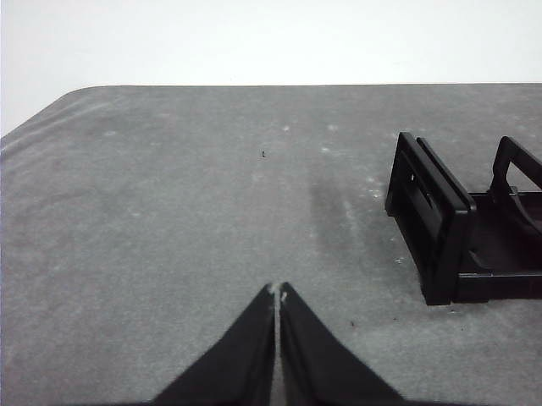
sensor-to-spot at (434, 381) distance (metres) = 0.221
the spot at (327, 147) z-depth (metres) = 0.486
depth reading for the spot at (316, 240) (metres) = 0.330
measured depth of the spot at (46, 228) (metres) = 0.349
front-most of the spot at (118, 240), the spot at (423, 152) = spot at (423, 152)
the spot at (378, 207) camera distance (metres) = 0.372
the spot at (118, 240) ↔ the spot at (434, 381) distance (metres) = 0.263
